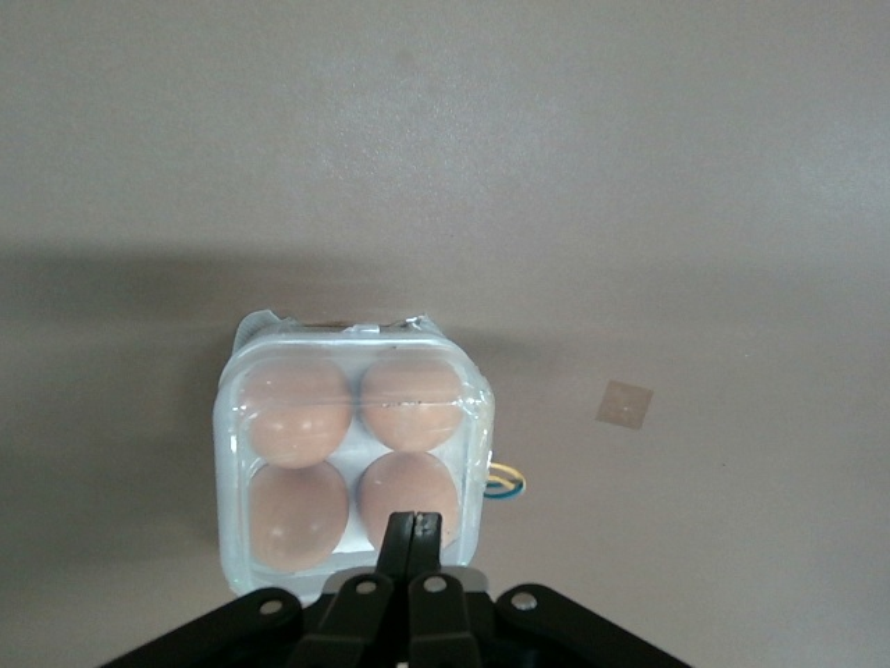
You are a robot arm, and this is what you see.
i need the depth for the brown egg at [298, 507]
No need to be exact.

21 centimeters

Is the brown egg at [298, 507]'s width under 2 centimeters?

No

